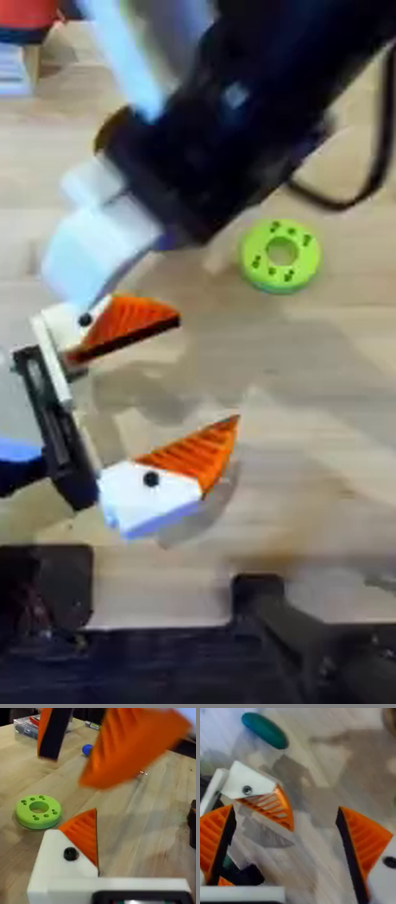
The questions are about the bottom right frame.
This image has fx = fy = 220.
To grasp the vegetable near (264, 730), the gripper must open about 1.3 inches.
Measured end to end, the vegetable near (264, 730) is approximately 3.6 inches.
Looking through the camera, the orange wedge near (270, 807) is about 10.0 inches away.
